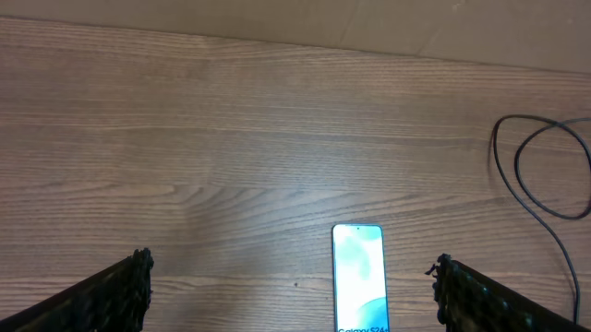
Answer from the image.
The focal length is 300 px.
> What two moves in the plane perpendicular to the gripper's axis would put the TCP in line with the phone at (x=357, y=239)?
The gripper should go 9.0 cm right and 21.6 cm down.
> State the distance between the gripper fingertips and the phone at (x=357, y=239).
36.2 cm from the fingertips.
